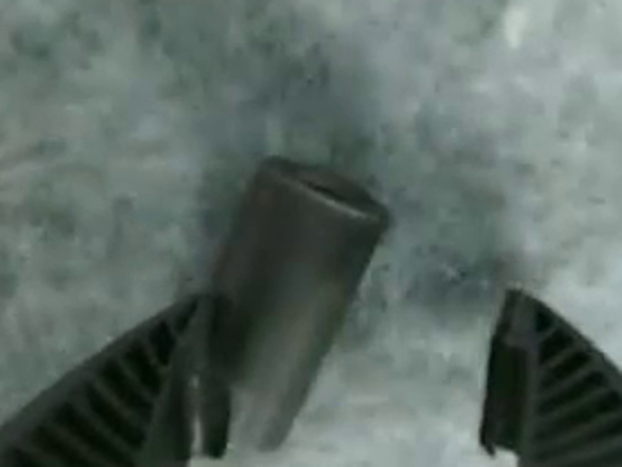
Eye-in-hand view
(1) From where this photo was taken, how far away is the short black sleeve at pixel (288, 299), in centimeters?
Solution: 12.5 cm
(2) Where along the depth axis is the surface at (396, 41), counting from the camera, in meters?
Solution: 0.127 m
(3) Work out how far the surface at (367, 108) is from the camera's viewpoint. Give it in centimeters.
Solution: 12.9 cm
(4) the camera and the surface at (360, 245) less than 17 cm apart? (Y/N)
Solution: Y
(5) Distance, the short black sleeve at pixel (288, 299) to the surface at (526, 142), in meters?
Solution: 0.035 m
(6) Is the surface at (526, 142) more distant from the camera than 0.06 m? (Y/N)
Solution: Y
